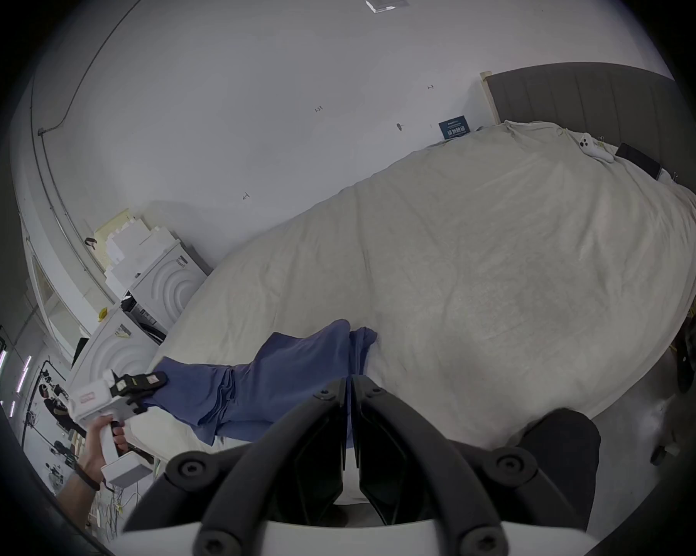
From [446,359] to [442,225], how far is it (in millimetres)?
288

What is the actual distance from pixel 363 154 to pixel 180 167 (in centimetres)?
119.2

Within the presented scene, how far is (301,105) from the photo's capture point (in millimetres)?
926

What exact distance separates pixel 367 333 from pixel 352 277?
15.8 centimetres

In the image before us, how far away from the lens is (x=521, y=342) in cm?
18.7

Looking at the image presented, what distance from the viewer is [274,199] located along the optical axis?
123.8 centimetres

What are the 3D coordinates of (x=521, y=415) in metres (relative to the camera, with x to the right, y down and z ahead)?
(0.164, 0.130, 0.136)

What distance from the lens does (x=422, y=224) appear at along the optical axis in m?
0.455

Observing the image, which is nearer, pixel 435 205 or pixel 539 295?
pixel 539 295

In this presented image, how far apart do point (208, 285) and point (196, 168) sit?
0.778m

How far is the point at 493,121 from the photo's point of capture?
35.59 inches

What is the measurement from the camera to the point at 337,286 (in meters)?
0.439

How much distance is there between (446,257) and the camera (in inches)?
13.71

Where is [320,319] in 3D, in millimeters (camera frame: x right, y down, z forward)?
(-51, 75, 390)

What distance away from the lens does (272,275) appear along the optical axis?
64.8cm

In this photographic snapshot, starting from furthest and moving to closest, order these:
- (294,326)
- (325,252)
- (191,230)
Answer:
(191,230) → (325,252) → (294,326)

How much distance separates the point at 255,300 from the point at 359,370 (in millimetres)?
419

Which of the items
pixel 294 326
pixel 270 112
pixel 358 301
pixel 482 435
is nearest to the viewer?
pixel 482 435

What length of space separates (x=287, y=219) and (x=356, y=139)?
2.083ft

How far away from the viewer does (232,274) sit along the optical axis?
0.906 m

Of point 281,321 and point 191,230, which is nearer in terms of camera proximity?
point 281,321

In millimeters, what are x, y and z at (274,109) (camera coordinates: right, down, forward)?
(-402, -922, 925)

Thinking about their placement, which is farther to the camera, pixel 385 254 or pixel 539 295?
pixel 385 254
